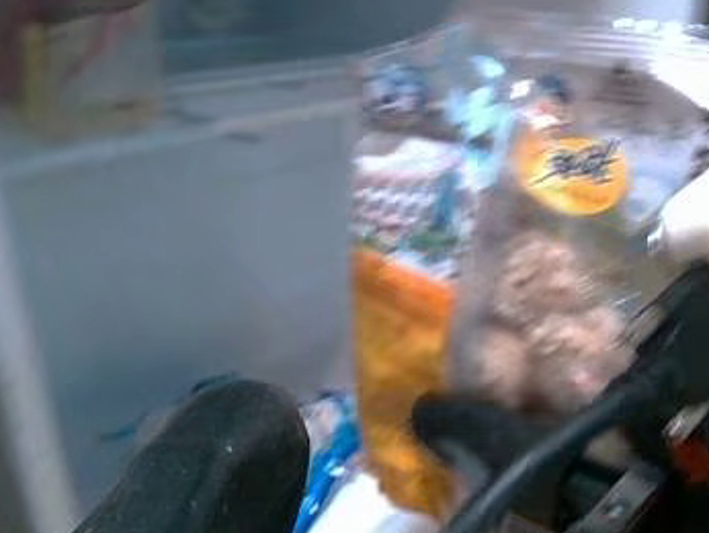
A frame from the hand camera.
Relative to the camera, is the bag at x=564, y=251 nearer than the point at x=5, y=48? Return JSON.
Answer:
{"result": true}
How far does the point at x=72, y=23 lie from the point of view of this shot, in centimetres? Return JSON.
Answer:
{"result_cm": 34.2}
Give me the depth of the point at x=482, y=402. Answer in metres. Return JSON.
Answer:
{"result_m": 0.228}
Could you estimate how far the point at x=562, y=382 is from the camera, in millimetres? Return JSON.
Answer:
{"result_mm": 216}
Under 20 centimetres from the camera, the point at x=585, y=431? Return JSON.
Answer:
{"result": true}
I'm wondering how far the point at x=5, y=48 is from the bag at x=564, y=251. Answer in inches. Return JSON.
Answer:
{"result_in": 8.9}
